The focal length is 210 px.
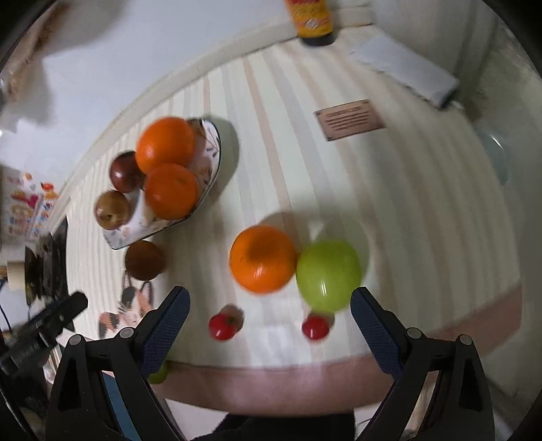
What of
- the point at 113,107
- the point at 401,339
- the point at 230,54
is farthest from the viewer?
the point at 113,107

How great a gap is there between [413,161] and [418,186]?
0.029m

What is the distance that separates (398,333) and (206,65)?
0.448m

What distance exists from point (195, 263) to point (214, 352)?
114 millimetres

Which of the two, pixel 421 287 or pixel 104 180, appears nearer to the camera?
pixel 421 287

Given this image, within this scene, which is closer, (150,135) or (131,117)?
(150,135)

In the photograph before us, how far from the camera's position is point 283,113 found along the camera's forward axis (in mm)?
239

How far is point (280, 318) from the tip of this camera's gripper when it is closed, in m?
0.091

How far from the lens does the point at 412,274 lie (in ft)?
0.545

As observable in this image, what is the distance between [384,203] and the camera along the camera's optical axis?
0.609 ft

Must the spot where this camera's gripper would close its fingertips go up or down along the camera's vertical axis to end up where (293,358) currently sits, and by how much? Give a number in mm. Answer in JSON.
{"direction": "down", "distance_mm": 98}

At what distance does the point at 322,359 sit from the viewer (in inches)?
7.13

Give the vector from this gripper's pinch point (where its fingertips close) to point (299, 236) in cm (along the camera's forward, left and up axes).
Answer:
(8.0, -2.9, 3.1)

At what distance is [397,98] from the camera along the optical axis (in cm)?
19.1

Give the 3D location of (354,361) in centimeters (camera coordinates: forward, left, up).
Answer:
(17.0, -8.6, -13.3)

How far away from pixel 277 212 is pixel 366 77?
0.229m

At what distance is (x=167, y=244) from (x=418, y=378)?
297mm

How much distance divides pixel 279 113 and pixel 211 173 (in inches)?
4.61

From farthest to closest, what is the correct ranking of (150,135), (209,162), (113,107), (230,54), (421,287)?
(113,107), (230,54), (209,162), (150,135), (421,287)

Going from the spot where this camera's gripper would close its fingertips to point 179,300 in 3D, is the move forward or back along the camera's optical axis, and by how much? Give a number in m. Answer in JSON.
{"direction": "back", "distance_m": 0.035}

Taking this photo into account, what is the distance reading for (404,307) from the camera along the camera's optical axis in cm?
16.4

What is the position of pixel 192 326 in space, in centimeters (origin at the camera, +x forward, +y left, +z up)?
(23.5, 9.8, -12.2)

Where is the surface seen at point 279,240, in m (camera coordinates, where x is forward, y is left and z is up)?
(0.171, -0.008, -0.008)

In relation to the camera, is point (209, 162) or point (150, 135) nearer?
point (150, 135)

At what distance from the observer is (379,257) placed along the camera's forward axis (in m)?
0.180

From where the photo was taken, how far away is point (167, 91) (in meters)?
0.317

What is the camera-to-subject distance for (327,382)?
0.174m
